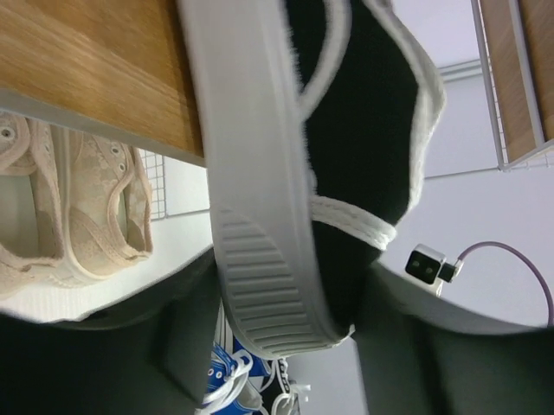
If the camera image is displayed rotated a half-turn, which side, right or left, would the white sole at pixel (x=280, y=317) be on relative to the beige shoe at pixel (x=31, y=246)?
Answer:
left
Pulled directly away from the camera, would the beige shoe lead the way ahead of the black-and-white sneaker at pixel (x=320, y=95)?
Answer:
yes
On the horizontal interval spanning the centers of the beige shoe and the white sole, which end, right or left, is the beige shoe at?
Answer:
left
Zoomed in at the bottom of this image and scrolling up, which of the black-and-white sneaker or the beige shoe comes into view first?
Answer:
the beige shoe
